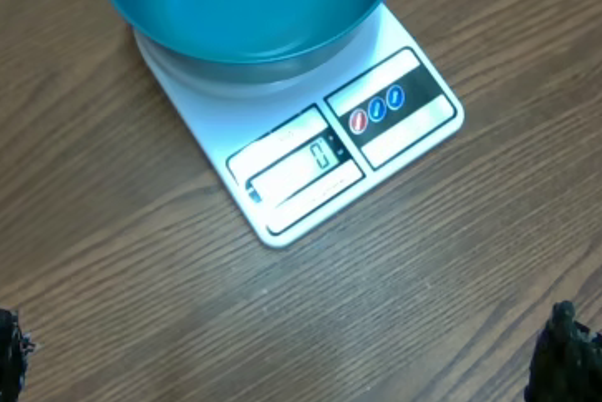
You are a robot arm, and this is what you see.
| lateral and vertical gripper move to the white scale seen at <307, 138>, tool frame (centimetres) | right by 1.4, down by 6.7 |
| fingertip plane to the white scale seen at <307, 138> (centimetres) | 22.9 |
